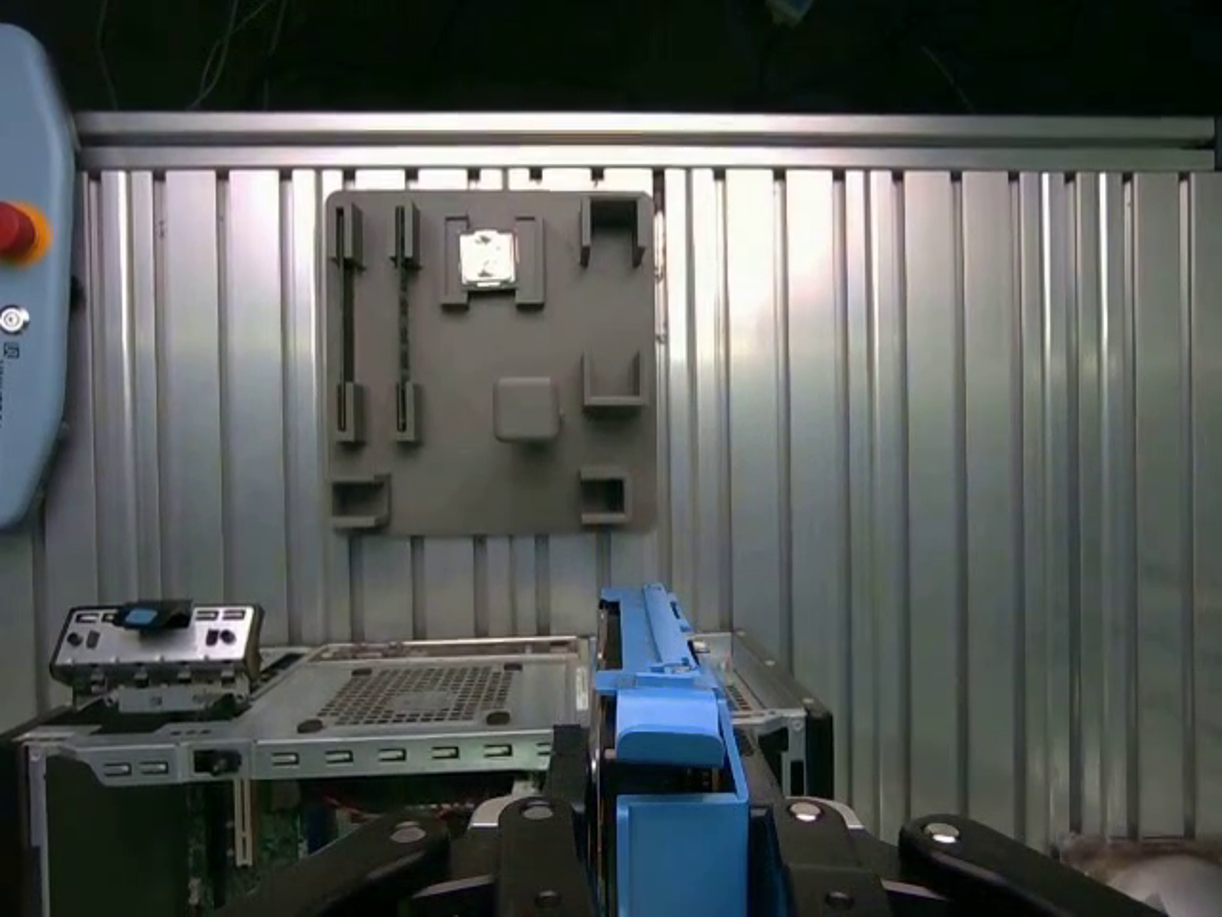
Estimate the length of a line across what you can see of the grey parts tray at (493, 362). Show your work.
True size ≈ 21.6 cm
Edge pixels: (490, 191), (490, 533)
Size in the image = 533 − 191 = 342 px
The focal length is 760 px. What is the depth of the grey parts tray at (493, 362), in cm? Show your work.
Depth = focal length × true size / size in the image = 760 × 21.6 / 342 = 48.0 cm
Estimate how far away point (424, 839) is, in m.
0.099
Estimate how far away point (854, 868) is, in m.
0.095
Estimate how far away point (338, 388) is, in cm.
45.5
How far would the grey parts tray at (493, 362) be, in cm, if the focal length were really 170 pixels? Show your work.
Depth = focal length × true size / size in the image = 170 × 21.6 / 342 = 10.7 cm
